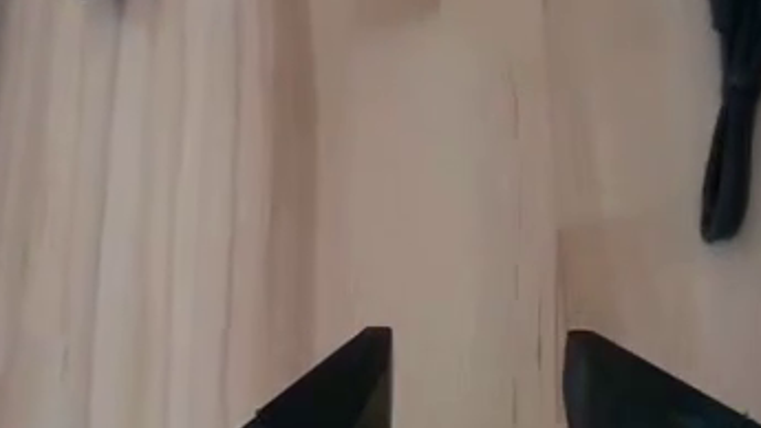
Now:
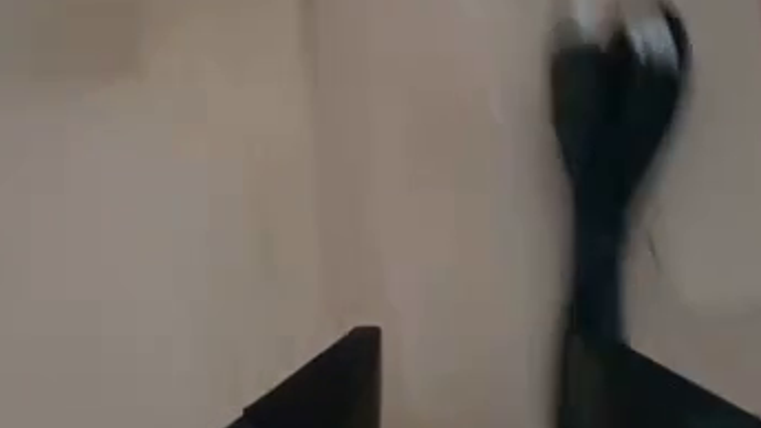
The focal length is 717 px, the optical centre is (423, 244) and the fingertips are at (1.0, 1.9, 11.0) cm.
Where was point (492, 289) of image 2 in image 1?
[667, 139]
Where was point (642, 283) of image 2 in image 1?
out of view
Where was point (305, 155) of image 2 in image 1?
[540, 61]
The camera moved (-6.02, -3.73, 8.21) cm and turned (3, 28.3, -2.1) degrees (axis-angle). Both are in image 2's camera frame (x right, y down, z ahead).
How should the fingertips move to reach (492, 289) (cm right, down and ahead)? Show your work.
In image 1: (667, 139)
Lens distortion: small
With the camera's turn undone = (667, 139) rotated by (-3, -28.3, 2.1) degrees = (305, 183)
Parallax in x = 305 − 492 = -187 px
Pixels from centre = 305 − 423 = -118 px
Depth = (focal length × move right − pixels from centre × move ahead) / parallax = (717 × (-6.02) − (-118) × 8.21) / (-187) = (-4316.34 − (-968.78)) / (-187) = -3347.56 / (-187) = 17.9 cm
Right of the camera = (x − centre x) × depth / focal length = (492 − 423) × 17.9 / 717 = 1.7 cm
Down from the camera = (y − centre y) × depth / focal length = (289 − 244) × 17.9 / 717 = 1.1 cm
From the fingertips = (right, down, depth) − fingertips = (1.7, 1.1, 17.9) − (1.0, 1.9, 11.0) = (0.7, -0.8, 6.9) cm
Between the fingers? no
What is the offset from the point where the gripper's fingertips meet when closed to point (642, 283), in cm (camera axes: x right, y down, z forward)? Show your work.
In image 1: out of view, so can't triangulate
Depth ≈ 18.8 cm
Right of the camera = (x − centre x) × depth / focal length = (642 − 423) × 18.8 / 717 = 5.7 cm
Down from the camera = (y − centre y) × depth / focal length = (283 − 244) × 18.8 / 717 = 1.0 cm
From the fingertips = (right, down, depth) − fingertips = (5.7, 1.0, 18.8) − (1.0, 1.9, 11.0) = (4.7, -0.9, 7.8) cm
Between the fingers? no
